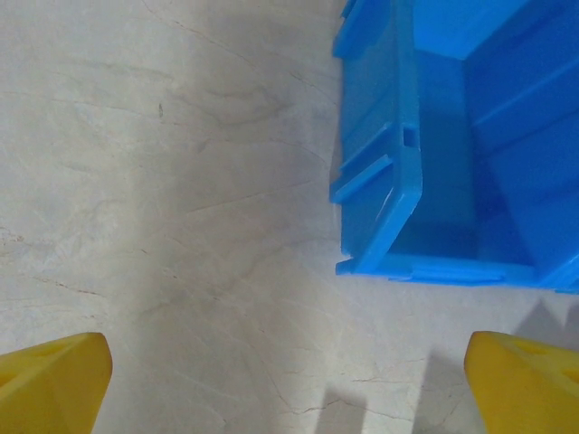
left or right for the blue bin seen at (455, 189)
right

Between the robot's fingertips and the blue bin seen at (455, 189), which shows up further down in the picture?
the robot's fingertips

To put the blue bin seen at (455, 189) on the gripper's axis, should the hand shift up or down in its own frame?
down

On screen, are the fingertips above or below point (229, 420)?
above

